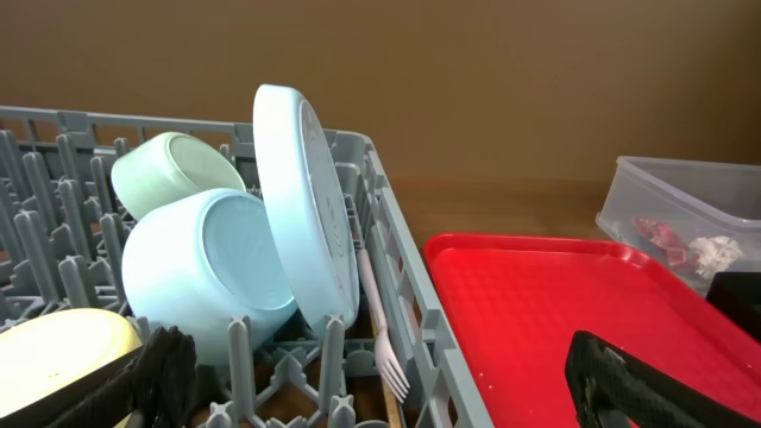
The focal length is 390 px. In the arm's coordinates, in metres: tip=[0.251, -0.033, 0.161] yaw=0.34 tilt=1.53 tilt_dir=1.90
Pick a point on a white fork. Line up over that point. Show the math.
White fork: at (378, 315)
Where the gripper would land: below the image
Gap right in the image: about 0.018 m
Gap up in the image: about 0.158 m
Image right, in the arm's axes = (cos(yaw), sin(yaw)) = (cos(0.34), sin(0.34)) = (0.943, 0.333)
Image up, in the arm's axes = (-sin(yaw), cos(yaw)) = (-0.333, 0.943)
Move = gap right * image right + gap up * image up = 0.018 * (0.943, 0.333) + 0.158 * (-0.333, 0.943) = (-0.036, 0.155) m
Target = tip + move = (0.251, -0.033) + (-0.036, 0.155) = (0.215, 0.122) m
Length of the move = sqrt((-0.036)^2 + 0.155^2) = 0.159 m
Already lined up (within 0.02 m)? 0.159 >= 0.02, so no
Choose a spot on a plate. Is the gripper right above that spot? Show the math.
Plate: at (303, 202)
Where the gripper would land: below the image
Gap right in the image: about -0.037 m
Gap up in the image: about 0.114 m
Image right, in the arm's axes = (cos(yaw), sin(yaw)) = (cos(0.34), sin(0.34)) = (0.943, 0.333)
Image up, in the arm's axes = (-sin(yaw), cos(yaw)) = (-0.333, 0.943)
Move = gap right * image right + gap up * image up = -0.037 * (0.943, 0.333) + 0.114 * (-0.333, 0.943) = (-0.073, 0.095) m
Target = tip + move = (0.251, -0.033) + (-0.073, 0.095) = (0.178, 0.062) m
Length of the move = sqrt((-0.073)^2 + 0.095^2) = 0.120 m
Lined up (within 0.02 m)? 0.120 >= 0.02, so no
